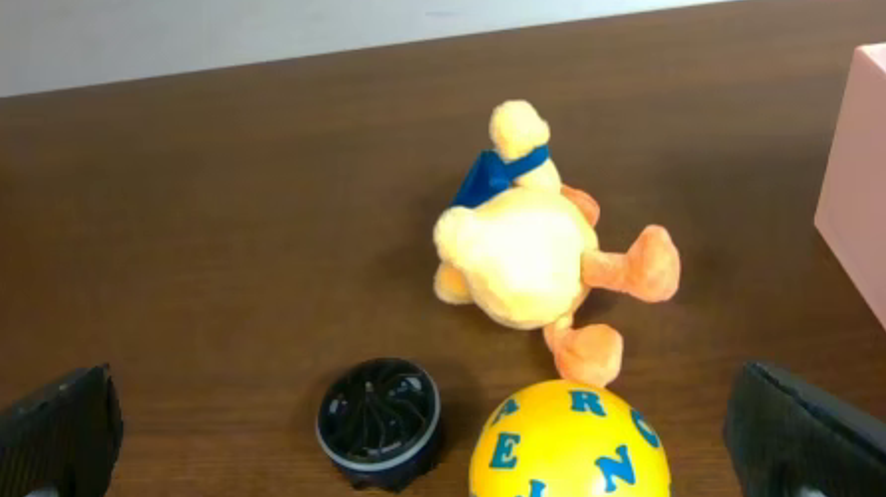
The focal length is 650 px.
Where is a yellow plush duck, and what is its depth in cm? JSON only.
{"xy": [525, 265], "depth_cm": 28.6}
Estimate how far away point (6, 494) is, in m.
0.071
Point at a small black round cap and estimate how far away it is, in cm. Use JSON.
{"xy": [378, 426], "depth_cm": 25.9}
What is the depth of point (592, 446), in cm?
21.0
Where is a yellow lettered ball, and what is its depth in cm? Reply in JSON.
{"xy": [569, 464], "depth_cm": 20.7}
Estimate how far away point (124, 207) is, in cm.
46.5
